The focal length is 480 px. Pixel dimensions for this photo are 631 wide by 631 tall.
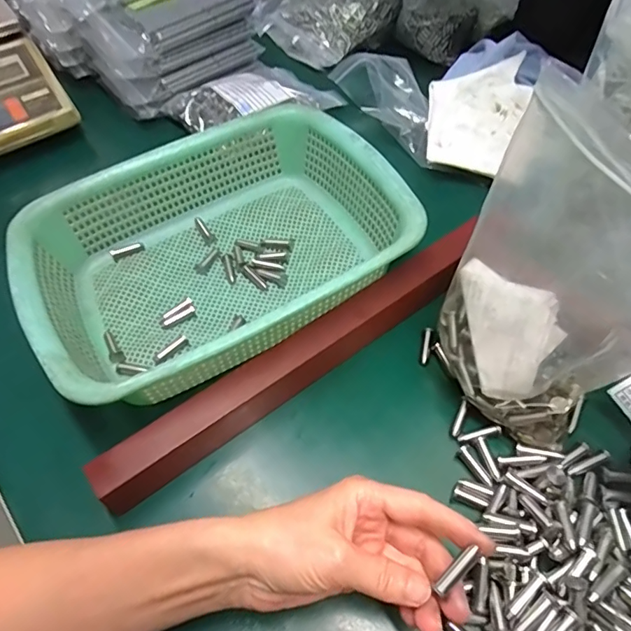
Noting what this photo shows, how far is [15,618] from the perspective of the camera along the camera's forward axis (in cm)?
24.9

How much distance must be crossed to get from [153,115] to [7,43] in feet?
0.55

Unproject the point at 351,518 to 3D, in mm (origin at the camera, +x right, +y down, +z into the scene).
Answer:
(19, 110, 264)

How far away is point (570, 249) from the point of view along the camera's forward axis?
0.25m

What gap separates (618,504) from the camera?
0.31 meters

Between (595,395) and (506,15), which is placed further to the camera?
(506,15)

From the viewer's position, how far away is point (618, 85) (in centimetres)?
31.5

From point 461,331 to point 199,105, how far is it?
42.1 cm

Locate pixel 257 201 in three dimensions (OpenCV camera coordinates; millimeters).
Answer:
(-59, -115, 489)

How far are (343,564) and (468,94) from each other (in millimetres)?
449

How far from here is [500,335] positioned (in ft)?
1.02

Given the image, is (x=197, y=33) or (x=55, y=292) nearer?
(x=55, y=292)

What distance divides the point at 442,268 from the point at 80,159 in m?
0.47

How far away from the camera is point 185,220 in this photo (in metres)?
0.47

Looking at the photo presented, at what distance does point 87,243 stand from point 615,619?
0.47 metres

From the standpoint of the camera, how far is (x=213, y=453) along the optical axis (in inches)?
13.77

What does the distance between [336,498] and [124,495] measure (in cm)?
14.1

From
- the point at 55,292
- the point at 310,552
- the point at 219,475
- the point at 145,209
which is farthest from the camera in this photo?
the point at 145,209

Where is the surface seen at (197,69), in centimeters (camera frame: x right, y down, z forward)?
(-14.7, -30.5, 59.5)

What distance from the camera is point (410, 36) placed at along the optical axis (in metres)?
0.64

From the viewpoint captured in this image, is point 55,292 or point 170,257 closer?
point 55,292

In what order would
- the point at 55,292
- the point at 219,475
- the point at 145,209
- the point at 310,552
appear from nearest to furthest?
the point at 310,552 < the point at 219,475 < the point at 55,292 < the point at 145,209

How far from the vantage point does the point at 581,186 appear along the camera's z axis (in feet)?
0.79
